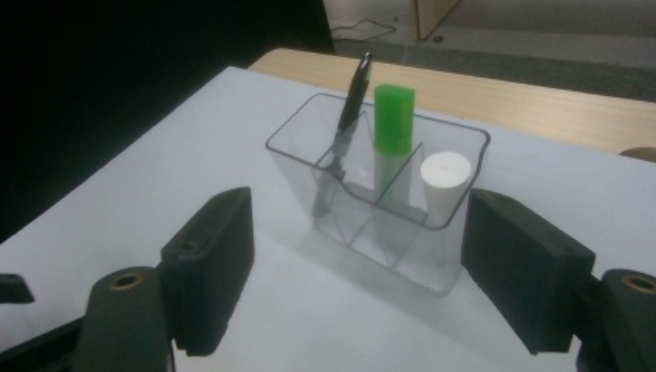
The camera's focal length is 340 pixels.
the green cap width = 2.3 cm
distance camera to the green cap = 19.8 cm
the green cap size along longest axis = 4.3 cm
